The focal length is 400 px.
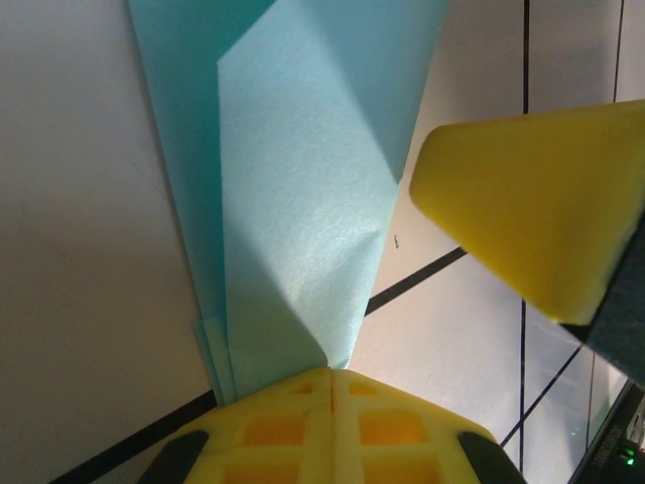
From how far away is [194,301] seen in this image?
0.235 feet

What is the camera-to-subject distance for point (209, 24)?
0.064 metres

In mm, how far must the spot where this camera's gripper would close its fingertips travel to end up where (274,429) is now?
24

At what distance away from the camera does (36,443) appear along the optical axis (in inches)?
2.31

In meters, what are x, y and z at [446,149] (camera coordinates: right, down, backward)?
(0.023, -0.018, -0.074)

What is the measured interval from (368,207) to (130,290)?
0.044 metres

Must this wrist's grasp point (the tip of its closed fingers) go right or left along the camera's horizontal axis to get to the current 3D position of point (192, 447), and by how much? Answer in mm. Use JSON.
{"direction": "left", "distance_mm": 21}

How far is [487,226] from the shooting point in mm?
68

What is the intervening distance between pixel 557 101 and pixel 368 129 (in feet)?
0.421

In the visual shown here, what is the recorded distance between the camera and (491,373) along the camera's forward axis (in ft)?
0.511

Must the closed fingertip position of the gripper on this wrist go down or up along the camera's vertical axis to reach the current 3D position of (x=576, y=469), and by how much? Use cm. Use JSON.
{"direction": "down", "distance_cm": 11.8}

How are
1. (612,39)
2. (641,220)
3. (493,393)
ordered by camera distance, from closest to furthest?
(641,220)
(493,393)
(612,39)

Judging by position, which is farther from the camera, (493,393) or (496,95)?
(493,393)

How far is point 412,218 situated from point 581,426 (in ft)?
0.793

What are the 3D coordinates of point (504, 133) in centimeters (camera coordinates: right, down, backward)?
(3.0, -1.8, -6.6)

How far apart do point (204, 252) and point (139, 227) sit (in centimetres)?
1.2

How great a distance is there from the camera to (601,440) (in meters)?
0.294

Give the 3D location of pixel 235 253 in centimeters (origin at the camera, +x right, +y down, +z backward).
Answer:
(-1.4, 0.2, -6.6)

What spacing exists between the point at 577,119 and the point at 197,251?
0.064 meters

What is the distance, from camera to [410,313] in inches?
4.50

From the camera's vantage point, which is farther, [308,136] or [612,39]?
[612,39]

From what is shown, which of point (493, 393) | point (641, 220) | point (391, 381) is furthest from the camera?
point (493, 393)

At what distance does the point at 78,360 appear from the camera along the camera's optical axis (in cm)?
6.1

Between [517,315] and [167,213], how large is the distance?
0.487ft

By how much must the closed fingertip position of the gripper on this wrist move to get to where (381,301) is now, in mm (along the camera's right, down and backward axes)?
(15, -19, -11)

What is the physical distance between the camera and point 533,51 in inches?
5.45

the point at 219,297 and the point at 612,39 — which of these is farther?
the point at 612,39
